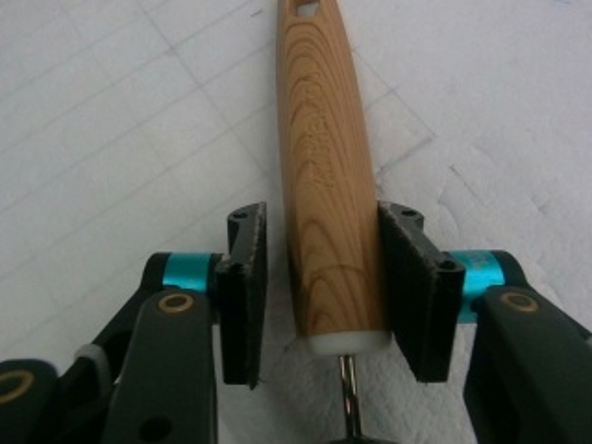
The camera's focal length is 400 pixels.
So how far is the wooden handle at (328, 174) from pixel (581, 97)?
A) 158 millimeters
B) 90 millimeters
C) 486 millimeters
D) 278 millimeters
B) 90 millimeters

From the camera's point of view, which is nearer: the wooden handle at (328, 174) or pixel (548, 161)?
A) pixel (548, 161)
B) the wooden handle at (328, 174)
B) the wooden handle at (328, 174)

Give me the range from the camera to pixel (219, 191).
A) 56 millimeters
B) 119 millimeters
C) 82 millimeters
B) 119 millimeters

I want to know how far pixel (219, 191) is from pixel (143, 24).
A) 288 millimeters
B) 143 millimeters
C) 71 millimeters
C) 71 millimeters

